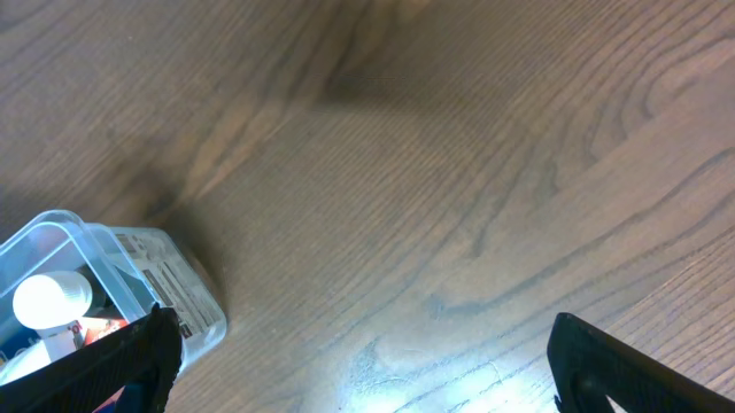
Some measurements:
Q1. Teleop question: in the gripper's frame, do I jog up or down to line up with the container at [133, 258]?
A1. down

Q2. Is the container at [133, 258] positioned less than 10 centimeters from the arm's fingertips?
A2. no

